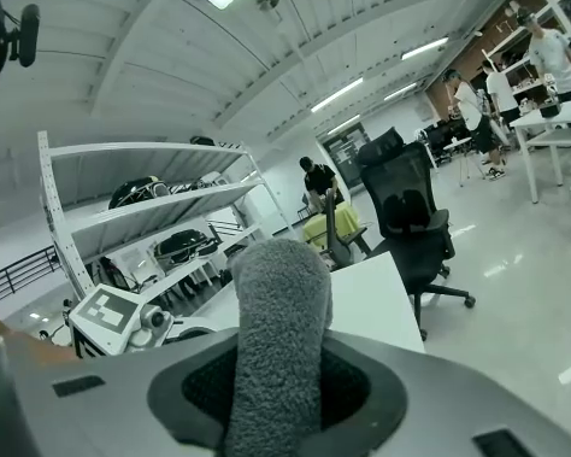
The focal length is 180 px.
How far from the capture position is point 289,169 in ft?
18.905

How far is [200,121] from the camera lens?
98.64 inches

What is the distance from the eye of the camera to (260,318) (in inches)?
2.57

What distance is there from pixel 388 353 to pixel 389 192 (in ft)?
4.480

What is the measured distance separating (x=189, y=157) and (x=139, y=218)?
2.613ft

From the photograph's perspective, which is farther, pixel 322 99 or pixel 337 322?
pixel 322 99

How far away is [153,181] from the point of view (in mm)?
1003

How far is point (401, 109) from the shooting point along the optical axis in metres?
4.528

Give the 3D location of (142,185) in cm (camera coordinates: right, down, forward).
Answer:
(-87.2, -27.6, 93.1)

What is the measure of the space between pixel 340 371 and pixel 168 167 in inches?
71.27

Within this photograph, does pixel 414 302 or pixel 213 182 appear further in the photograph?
pixel 213 182

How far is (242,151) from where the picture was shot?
2.058 metres

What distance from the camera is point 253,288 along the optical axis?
7.4 centimetres

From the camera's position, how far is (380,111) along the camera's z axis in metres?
4.814

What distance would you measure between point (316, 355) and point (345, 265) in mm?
1229

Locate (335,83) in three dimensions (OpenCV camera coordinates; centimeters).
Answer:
(114.0, -327.0, 347.3)

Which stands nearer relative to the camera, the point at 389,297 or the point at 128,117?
the point at 389,297

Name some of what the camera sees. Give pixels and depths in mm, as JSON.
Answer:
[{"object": "cloth", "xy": [277, 341], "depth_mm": 60}]
